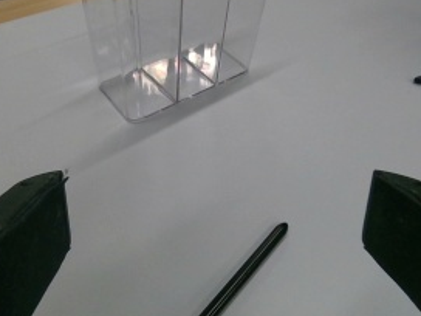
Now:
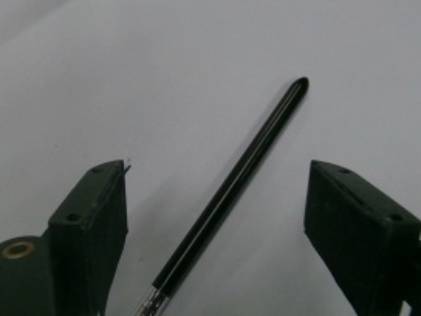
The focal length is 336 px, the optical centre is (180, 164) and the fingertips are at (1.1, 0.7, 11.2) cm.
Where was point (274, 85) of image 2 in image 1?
[264, 225]
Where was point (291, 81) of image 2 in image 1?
[275, 224]
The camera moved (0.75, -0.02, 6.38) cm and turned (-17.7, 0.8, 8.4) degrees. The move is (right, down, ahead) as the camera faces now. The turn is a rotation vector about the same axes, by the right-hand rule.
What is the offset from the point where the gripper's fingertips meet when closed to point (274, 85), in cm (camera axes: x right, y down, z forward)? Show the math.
Match in image 1: (264, 225)
Lens distortion: small
Corrected for the turn = (264, 225) rotated by (17.7, -0.8, -8.4) degrees = (259, 108)
Disparity in y = 108 - 85 = 23 px
Pixels from centre = 108 - 164 = -56 px
Depth = (focal length · move down - pixels from centre · move ahead) / disparity = (336 · (-0.02) - (-56) · 6.38) / 23 = (-6.72 - (-357.28)) / 23 = 350.56 / 23 = 15.2 cm
Right of the camera = (x - centre x) · depth / focal length = (274 - 180) · 15.2 / 336 = 4.3 cm
Down from the camera = (y - centre y) · depth / focal length = (85 - 164) · 15.2 / 336 = -3.6 cm
Offset = (right, down, depth) - fingertips = (4.3, -3.6, 15.2) - (1.1, 0.7, 11.2) = (3.2, -4.3, 4.0) cm
Is that point where the fingertips would close? no
